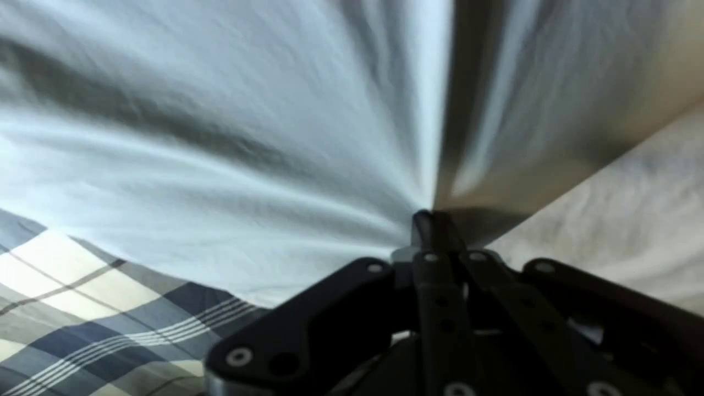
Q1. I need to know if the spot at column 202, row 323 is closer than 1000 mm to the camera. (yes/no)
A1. yes

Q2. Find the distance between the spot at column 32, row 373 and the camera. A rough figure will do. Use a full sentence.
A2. The picture puts the spot at column 32, row 373 at a depth of 697 mm.

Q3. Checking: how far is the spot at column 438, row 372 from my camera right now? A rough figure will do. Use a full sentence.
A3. The spot at column 438, row 372 lies at roughly 73 mm from the camera.

